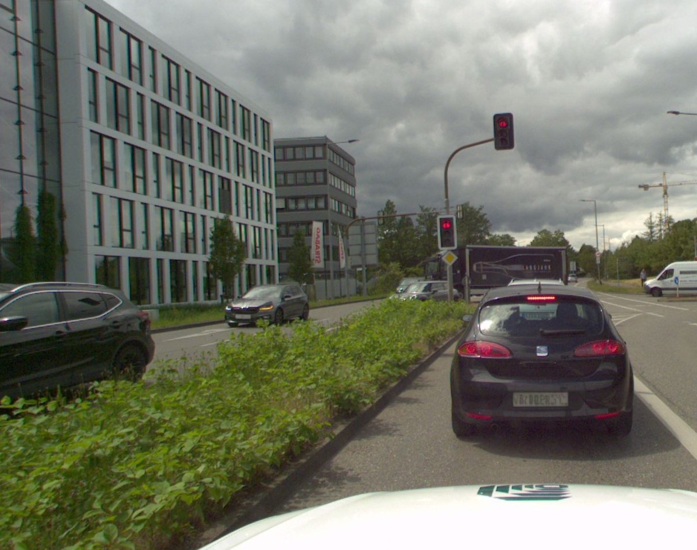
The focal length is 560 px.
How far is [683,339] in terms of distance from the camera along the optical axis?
11.2 metres

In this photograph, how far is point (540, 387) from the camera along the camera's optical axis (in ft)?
14.8

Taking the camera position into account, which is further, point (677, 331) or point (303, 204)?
point (303, 204)

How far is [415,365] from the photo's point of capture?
8.95 meters

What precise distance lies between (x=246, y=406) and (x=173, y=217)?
40218 millimetres

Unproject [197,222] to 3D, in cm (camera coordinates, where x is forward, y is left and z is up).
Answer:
(4689, 1035, 391)

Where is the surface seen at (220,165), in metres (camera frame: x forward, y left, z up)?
(50.59, 9.54, 8.88)

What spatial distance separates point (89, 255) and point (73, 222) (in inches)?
77.3

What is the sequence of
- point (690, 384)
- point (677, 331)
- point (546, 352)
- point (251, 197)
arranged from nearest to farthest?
point (546, 352), point (690, 384), point (677, 331), point (251, 197)

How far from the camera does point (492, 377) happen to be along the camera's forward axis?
189 inches

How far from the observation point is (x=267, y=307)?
68.0 ft

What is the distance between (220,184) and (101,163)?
43.5 ft

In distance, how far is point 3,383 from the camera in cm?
737

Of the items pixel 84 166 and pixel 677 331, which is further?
pixel 84 166

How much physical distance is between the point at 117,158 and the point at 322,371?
35492 millimetres

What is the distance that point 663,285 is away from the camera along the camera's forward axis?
35024mm

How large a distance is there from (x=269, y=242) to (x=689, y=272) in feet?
128

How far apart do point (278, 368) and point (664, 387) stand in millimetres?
5154

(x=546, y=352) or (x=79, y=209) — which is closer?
(x=546, y=352)

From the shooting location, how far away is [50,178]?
121 ft

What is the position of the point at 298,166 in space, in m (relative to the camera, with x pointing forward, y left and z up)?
(78.37, 5.45, 14.06)

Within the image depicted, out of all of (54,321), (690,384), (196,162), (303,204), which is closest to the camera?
(690,384)

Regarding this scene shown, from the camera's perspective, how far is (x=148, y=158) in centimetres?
4179
